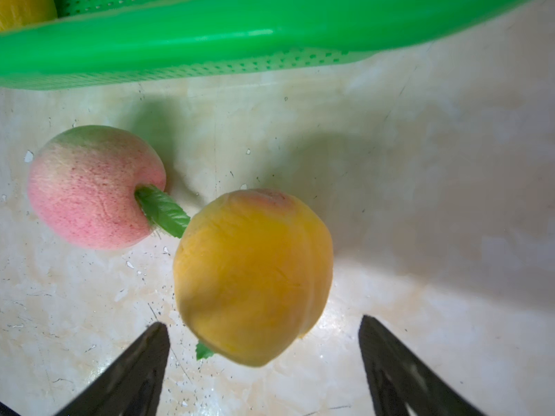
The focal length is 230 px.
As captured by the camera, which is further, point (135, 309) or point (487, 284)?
point (135, 309)

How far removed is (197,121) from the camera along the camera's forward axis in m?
0.163

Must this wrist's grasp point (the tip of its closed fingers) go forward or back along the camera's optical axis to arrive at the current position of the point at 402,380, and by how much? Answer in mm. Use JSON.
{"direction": "back", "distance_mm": 24}

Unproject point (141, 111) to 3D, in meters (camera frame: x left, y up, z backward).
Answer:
(0.106, 0.070, -0.172)

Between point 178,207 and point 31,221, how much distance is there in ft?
0.613

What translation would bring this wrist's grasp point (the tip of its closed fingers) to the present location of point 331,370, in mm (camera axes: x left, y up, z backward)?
(-41, -52, -63)

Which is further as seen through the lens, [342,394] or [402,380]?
[342,394]

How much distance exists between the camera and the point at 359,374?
15.5 cm

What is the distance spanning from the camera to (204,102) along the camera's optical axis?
160mm

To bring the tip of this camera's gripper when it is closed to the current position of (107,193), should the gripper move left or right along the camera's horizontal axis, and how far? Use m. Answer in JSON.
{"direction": "left", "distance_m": 0.087}

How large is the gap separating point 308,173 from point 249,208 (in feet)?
0.215

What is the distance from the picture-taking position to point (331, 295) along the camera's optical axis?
15.5 cm

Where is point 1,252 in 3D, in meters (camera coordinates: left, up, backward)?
(0.292, -0.044, -0.228)

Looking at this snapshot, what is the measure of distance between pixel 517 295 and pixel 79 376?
0.342 meters

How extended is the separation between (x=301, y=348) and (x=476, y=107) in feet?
0.552

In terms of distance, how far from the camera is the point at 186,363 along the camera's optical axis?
18.5 cm

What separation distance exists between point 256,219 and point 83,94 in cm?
20.4

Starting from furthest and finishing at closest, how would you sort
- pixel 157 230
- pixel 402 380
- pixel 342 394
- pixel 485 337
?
pixel 157 230, pixel 342 394, pixel 485 337, pixel 402 380

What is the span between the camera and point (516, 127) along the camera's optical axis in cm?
12.7

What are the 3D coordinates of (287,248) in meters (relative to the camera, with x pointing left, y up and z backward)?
(-0.003, -0.015, -0.094)

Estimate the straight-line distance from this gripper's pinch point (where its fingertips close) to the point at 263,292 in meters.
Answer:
0.019

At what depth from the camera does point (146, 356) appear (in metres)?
0.077

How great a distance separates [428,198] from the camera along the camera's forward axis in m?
0.138

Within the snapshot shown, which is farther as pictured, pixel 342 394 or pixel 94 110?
pixel 94 110

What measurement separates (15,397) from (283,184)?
36.3 cm

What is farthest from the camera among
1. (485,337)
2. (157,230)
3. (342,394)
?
(157,230)

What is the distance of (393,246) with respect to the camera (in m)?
0.145
